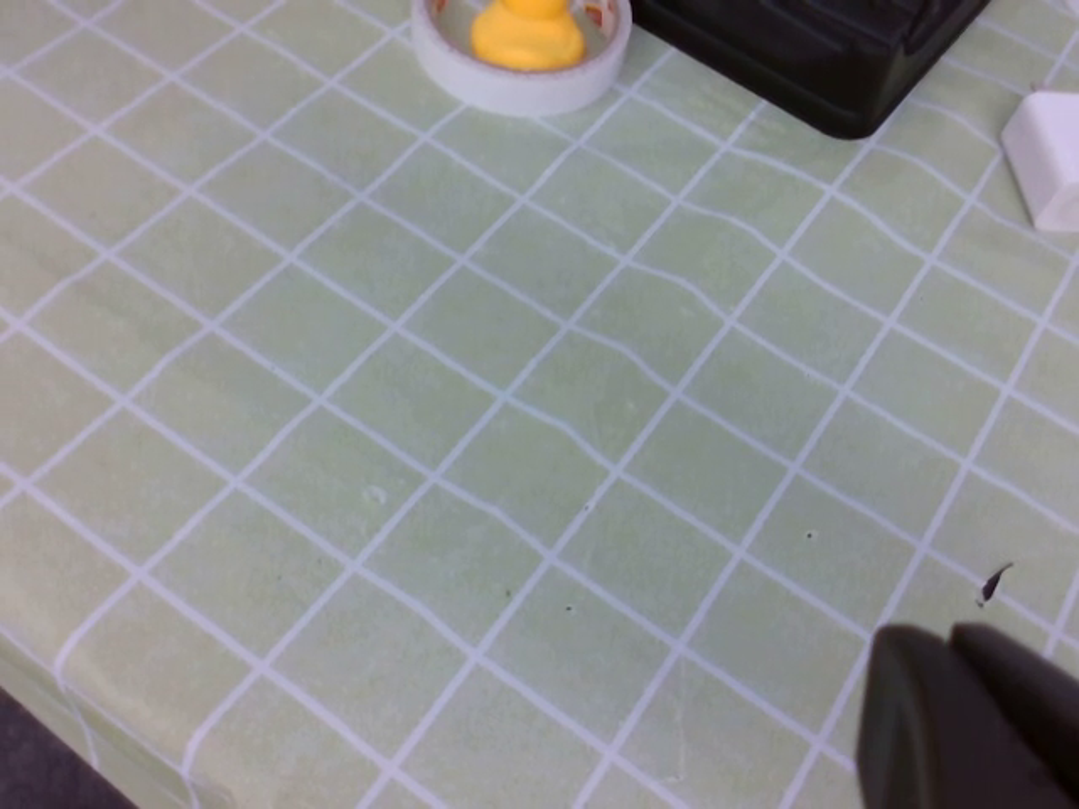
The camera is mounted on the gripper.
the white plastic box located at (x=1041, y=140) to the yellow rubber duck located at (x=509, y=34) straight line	21.8 cm.
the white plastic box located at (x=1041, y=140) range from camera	41.4 cm.
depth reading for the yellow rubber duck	41.8 cm.
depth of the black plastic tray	41.6 cm.
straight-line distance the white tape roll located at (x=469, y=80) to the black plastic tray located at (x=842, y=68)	15.0 cm.
